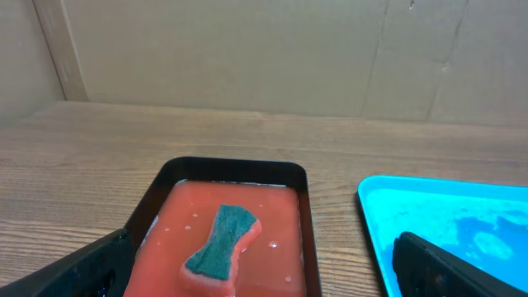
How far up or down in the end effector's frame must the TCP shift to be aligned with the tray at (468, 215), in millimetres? 154 millimetres down
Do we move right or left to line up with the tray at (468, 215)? right
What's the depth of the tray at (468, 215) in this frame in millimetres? around 339 millimetres
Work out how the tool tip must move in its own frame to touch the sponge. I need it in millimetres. 48 millimetres left, 125 millimetres down and 93 millimetres forward
